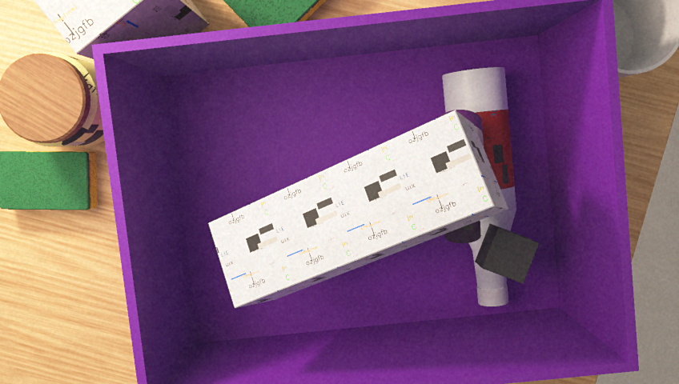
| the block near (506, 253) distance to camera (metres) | 0.568 |
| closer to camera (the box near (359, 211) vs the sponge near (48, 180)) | box |
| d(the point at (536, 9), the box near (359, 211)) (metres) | 0.211 |
